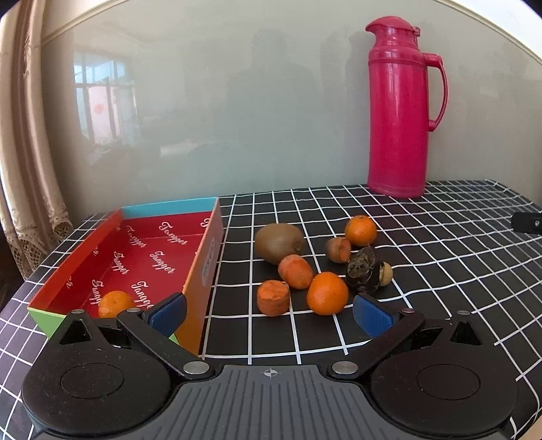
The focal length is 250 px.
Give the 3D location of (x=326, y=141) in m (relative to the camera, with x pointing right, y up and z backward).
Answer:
(0.121, 0.201, -0.521)

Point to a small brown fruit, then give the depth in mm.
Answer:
(338, 249), 276 mm

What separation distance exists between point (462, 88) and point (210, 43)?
64.6 centimetres

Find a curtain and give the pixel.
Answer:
[24, 135]

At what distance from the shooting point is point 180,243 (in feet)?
1.155

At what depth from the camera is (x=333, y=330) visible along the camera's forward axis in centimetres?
20.5

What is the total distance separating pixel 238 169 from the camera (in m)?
0.540

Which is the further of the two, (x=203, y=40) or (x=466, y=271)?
(x=203, y=40)

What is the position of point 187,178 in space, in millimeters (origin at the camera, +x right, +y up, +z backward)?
(-188, 125, -540)

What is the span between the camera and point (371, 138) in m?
0.469

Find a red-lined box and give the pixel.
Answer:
[146, 257]

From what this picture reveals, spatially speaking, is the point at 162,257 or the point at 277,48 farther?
the point at 277,48

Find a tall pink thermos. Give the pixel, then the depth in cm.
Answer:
(400, 108), 38.9 cm

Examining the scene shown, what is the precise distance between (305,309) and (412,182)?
1.221 ft

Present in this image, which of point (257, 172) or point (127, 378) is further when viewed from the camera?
point (257, 172)

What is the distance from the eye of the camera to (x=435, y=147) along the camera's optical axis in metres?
0.527

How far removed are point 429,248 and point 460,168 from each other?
1.502ft

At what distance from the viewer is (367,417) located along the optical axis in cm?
4.1

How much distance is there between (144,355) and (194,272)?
0.477 feet

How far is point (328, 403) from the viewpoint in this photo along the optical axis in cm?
4.7

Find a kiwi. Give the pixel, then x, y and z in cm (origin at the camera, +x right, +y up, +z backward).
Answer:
[279, 242], at (1.0, -0.9, -27.4)

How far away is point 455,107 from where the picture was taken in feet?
1.563
